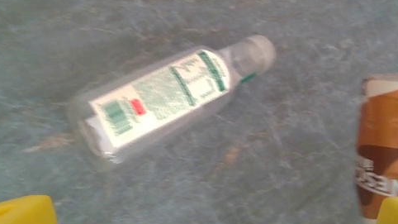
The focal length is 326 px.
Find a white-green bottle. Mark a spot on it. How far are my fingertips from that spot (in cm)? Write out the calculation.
Where the fingertips would meet: pixel (215, 211), depth ~ 9.4 cm
White-green bottle: pixel (168, 96), depth ~ 25.3 cm
Ahead = object depth - fingertip depth = 25.3 - 9.4 = 15.9 cm
Right of the fingertips ~ -3.4 cm
Down from the fingertips ~ -3.0 cm
Distance = sqrt(ahead**2 + right**2 + down**2) = sqrt(15.9**2 + (-3.4)**2 + (-3.0)**2) = 16.5 cm
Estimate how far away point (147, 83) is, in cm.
24.8
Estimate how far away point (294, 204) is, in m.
0.347
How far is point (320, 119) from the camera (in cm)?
39.6
